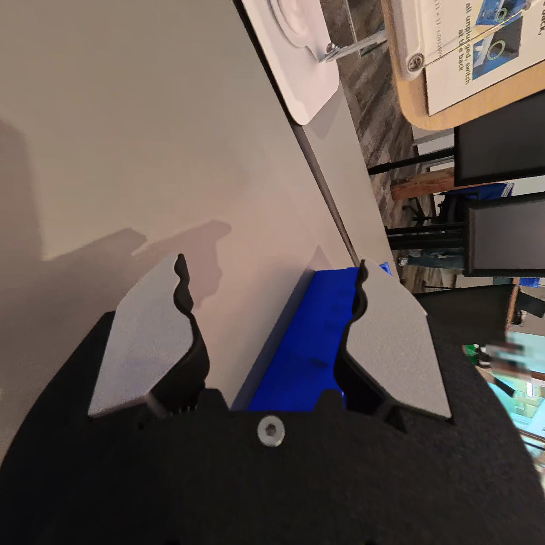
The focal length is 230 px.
> What depth does the camera see the grey table located at x=147, y=147 at? [cm]
Around 17.3 centimeters.
> Which object has the greater depth, pixel x=339, y=167 or the wooden backing located at x=419, y=105?
It's pixel x=339, y=167.
> What is the distance between the camera and pixel x=416, y=362? [cm]
Depth: 6.8 centimeters.
> If I'm looking through this camera, how far away is pixel x=140, y=317? [cm]
Roughly 8.0 centimeters from the viewpoint.
> Under 12 centimeters from the camera, pixel x=274, y=382? (yes/no)
No
> So which is further, pixel x=134, y=376 or pixel x=489, y=89?
It would be pixel x=489, y=89.
> Camera distance of pixel x=460, y=253? [cm]
It's 328.3 centimeters away.
